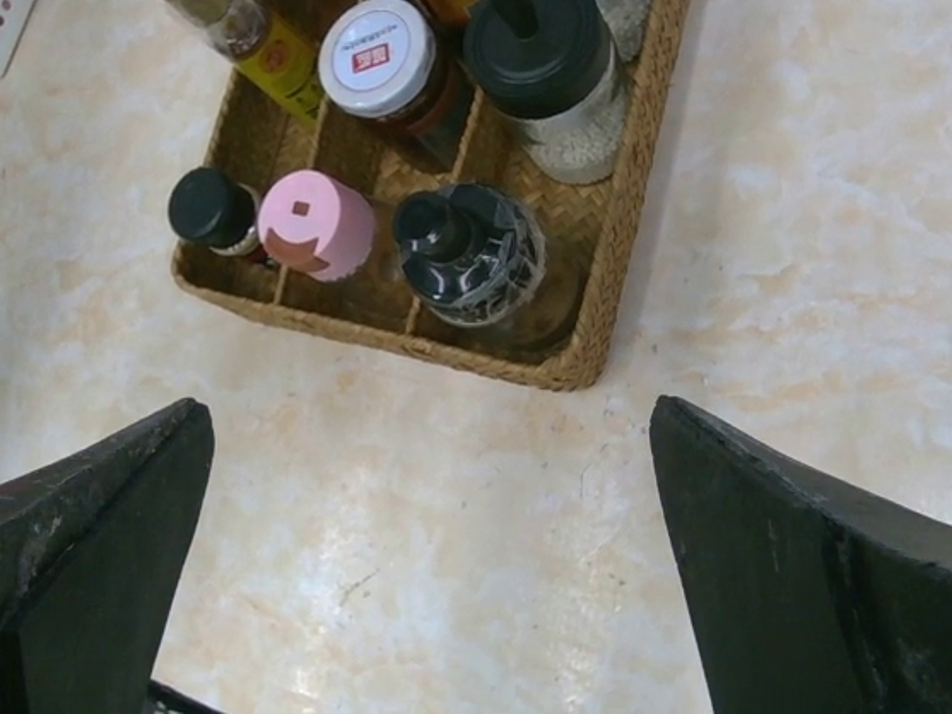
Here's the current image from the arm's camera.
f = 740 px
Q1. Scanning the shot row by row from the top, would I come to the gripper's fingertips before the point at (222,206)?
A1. no

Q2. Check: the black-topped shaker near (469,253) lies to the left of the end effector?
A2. no

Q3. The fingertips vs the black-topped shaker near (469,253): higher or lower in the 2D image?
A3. lower

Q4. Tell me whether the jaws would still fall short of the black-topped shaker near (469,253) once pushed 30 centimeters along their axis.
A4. no

